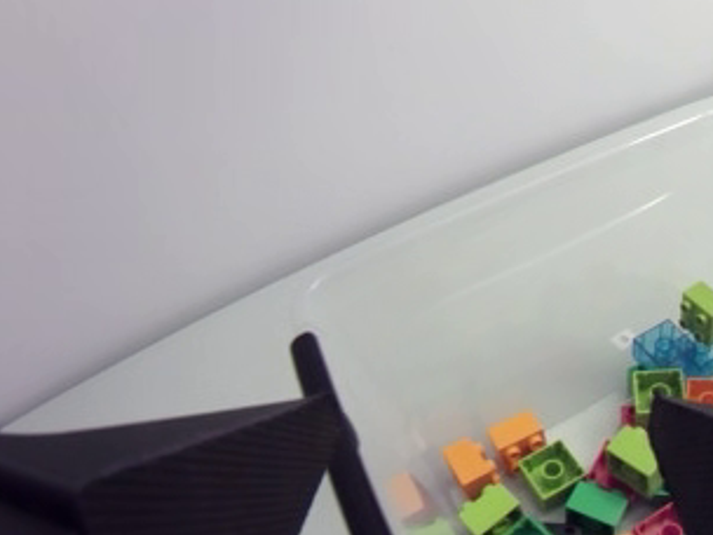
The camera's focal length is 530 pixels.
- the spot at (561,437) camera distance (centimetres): 32.2
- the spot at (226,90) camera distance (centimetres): 46.2
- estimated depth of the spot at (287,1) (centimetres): 43.3
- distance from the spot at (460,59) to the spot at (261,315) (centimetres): 32.6
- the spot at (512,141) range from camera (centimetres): 57.7
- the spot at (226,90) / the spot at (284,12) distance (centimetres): 8.6
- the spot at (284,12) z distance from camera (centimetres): 43.9
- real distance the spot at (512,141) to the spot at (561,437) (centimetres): 36.6
